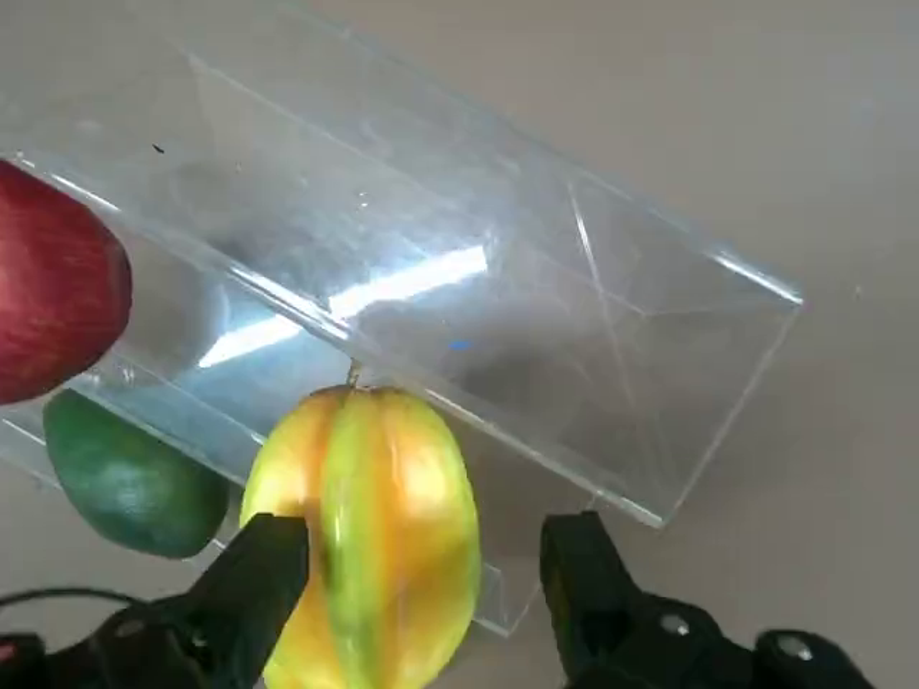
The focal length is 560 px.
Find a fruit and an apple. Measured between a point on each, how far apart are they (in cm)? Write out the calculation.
Fruit: pixel (148, 498), depth ≈ 22.9 cm
Apple: pixel (65, 269), depth ≈ 16.5 cm
Offset in the image plane ≈ 8.7 cm
Depth offset = 22.9 - 16.5 = 6.4 cm
Straight-line distance = sqrt(offset in the image plane^2 + depth offset^2) = sqrt(8.7^2 + 6.4^2) = 10.8 cm
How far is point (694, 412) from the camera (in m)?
0.303
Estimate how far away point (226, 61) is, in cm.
29.9
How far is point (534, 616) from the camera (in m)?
0.314
